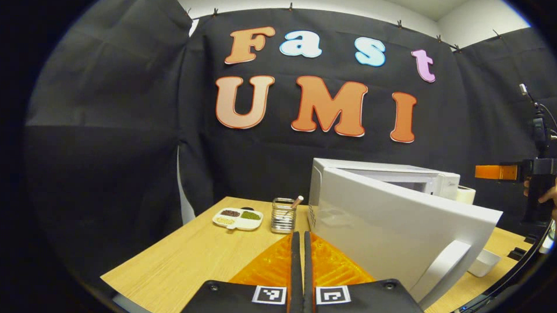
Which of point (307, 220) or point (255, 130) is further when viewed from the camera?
point (255, 130)

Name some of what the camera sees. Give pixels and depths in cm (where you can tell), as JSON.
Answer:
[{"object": "table", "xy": [187, 266], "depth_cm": 29.5}, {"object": "divided white dish", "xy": [238, 218], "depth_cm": 59.1}, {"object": "door", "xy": [392, 226]}, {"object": "mesh holder", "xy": [283, 215]}]

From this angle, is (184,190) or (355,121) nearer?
(355,121)

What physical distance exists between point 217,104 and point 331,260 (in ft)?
3.203

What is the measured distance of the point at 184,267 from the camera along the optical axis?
28.6cm

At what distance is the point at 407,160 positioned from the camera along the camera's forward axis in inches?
32.67

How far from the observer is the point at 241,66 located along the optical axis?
891mm

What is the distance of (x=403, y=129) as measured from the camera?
2.694 feet

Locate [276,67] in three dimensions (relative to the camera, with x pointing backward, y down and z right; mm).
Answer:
(-878, -528, -22)

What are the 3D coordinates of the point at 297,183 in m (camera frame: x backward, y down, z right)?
(-0.918, 0.154, 0.092)

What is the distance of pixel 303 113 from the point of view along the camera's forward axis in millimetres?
875

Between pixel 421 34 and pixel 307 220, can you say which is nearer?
pixel 307 220

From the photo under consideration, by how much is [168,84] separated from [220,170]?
24.69 inches

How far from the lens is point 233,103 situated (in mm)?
909

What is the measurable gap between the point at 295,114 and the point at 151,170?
0.790m

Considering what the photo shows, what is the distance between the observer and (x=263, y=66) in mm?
883

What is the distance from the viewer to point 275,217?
58.0 cm

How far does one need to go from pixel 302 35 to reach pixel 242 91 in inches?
20.51
